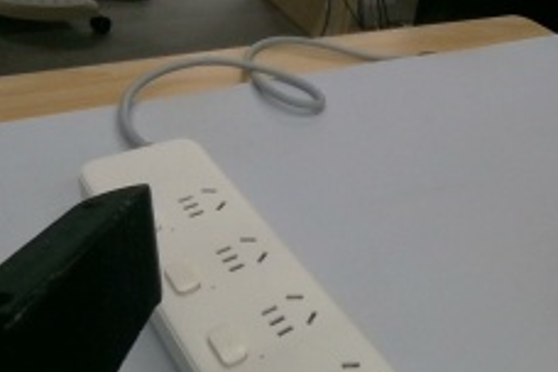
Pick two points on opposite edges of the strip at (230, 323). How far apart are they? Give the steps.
Real size ≈ 7.1 cm
Edges: (179, 368), (297, 265)
Size in the image = √((297 - 179)² + (368 - 265)²) = 157 px
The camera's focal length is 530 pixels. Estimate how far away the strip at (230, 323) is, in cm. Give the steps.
Distance from the camera = focal length · real size / size in the image = 530 · 7.1 / 157 = 24.0 cm
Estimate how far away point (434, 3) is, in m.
1.571
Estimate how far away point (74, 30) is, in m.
1.679
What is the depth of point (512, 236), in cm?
35.4
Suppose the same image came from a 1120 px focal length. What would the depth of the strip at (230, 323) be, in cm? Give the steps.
Distance from the camera = focal length · real size / size in the image = 1120 · 7.1 / 157 = 50.6 cm
